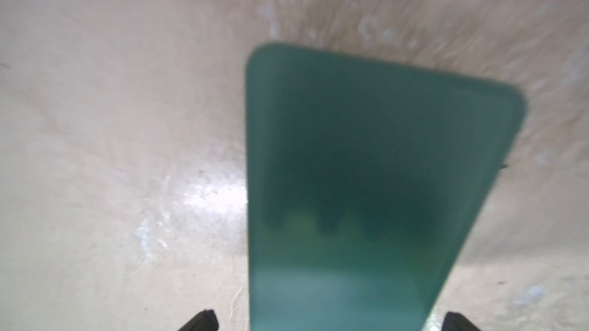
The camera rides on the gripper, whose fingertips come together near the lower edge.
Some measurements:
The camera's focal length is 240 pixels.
Tell me the sideways distance I'd have to cover to line up with the dark green case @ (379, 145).
=> Right 1.7 cm.
How far should I advance the hand so its fingertips are level with the dark green case?
=> ~2.2 cm.
In the tool frame, what's the up-or-down component of the offset to the dark green case from the tool axis?
=> Up 6.4 cm.
